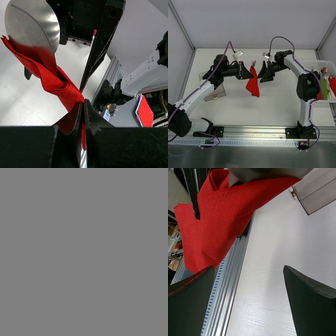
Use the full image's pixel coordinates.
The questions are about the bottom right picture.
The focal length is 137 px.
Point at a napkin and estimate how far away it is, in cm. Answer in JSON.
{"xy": [214, 220], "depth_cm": 11.8}
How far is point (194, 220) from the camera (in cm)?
15.4
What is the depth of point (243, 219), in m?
0.11
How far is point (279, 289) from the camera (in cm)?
34.1
